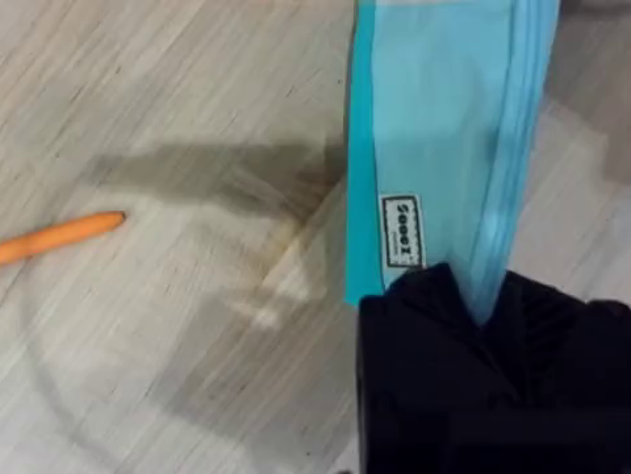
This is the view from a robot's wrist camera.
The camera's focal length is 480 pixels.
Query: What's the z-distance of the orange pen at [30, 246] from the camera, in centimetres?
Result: 23.2 cm
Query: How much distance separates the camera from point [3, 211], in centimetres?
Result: 23.7 cm
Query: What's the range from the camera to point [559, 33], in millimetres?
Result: 260 mm
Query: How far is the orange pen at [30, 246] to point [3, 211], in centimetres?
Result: 2.3 cm
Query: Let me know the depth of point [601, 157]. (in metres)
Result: 0.265 m
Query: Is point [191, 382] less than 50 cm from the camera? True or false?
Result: true
